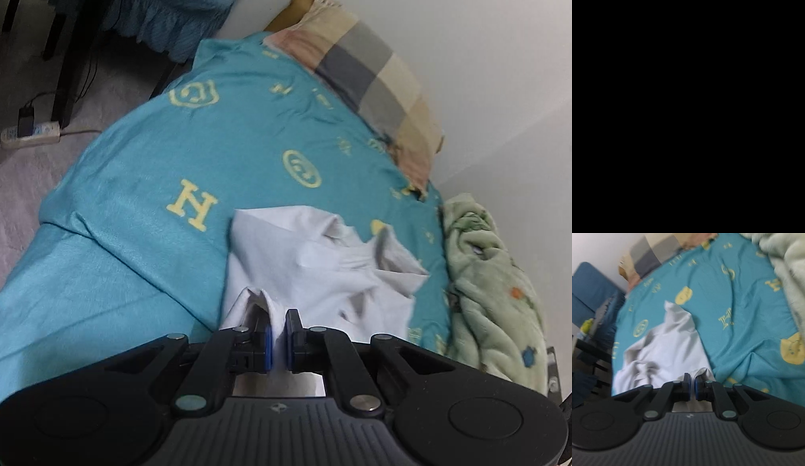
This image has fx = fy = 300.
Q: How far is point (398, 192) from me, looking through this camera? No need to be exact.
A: Point (398, 192) sits about 0.76 m away.
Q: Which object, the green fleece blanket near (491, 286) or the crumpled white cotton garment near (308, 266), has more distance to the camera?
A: Looks like the green fleece blanket.
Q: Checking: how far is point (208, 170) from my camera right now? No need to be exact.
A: Close to 0.33 m.
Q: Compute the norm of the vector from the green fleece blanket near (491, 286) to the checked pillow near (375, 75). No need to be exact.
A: That's roughly 0.72 m.
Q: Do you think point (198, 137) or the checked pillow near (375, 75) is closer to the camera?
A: Point (198, 137) is closer.
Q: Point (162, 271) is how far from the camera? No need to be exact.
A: 0.23 m from the camera.
